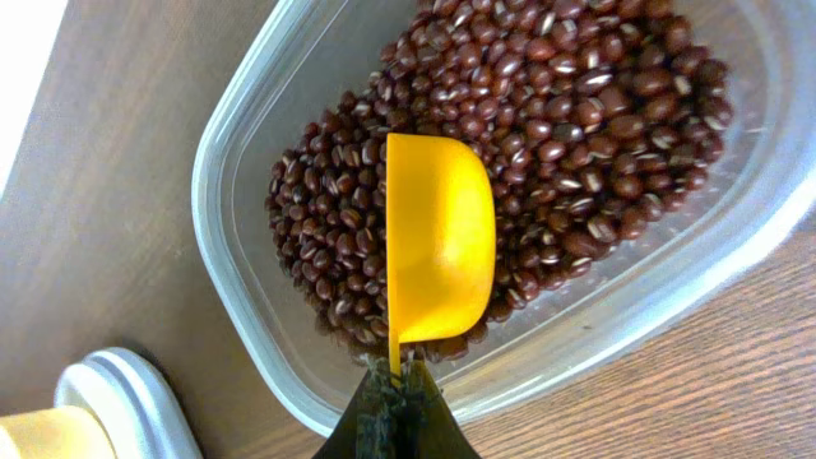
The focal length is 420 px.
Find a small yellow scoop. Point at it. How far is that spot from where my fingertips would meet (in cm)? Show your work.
Where the fingertips would meet: at (403, 381), depth ≈ 9.5 cm
Small yellow scoop: at (440, 216), depth ≈ 10.1 cm
Forward = object depth - fingertip depth = 10.1 - 9.5 = 0.6 cm
Right of the fingertips ≈ 0.9 cm
Down from the fingertips ≈ -3.8 cm
Total distance = √(forward² + right² + down²) = √(0.6² + 0.9² + (-3.8)²) = 4.0 cm
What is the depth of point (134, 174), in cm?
31.3
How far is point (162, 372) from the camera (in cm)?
31.5
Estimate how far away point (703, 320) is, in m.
0.133
